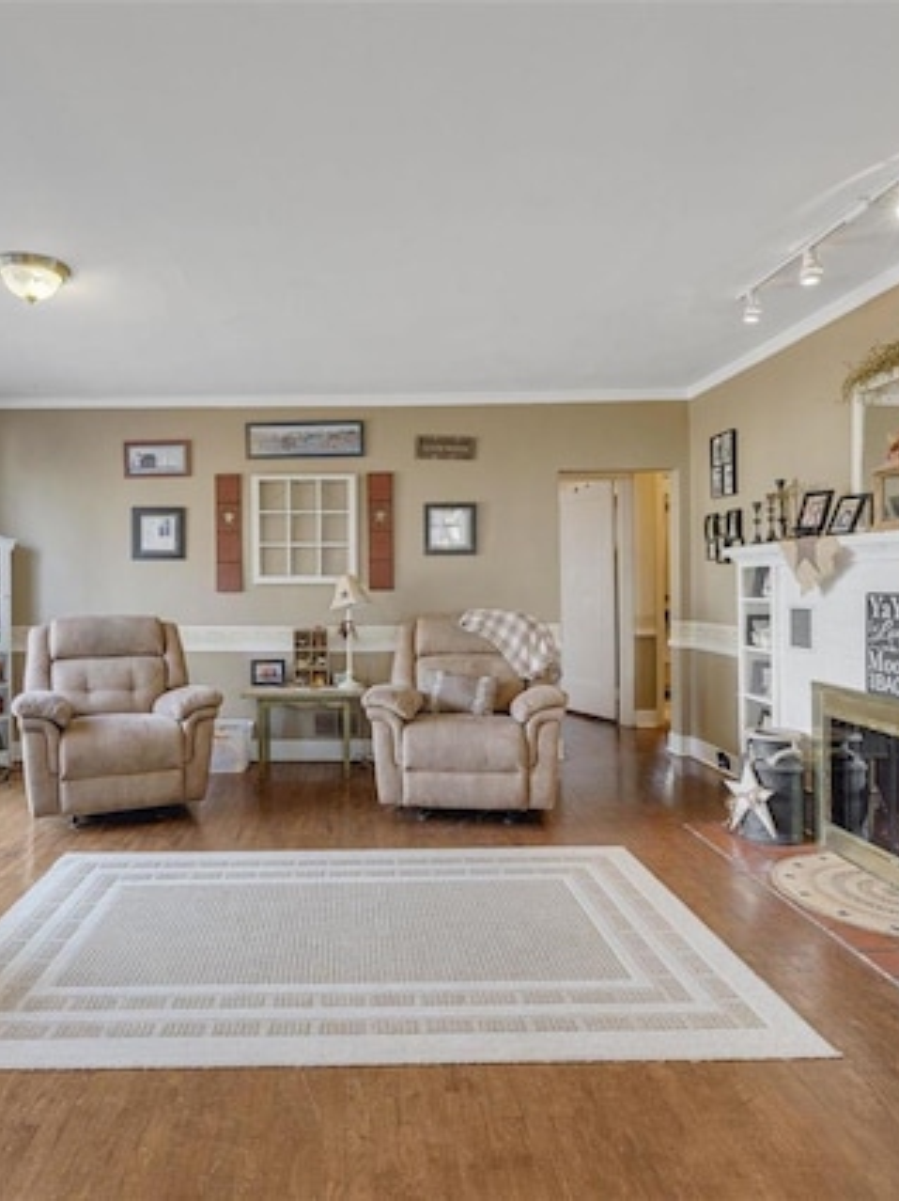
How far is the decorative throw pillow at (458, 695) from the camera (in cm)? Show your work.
Endpoints: (429, 690), (493, 695)
Real size ~ 35.8 cm
Size in pixels = sqrt((493 - 429)**2 + (695 - 690)**2) = 64 px
Focal length ~ 820 px
Depth = focal length * real size / size in pixels = 820 * 35.8 / 64 = 458.7 cm
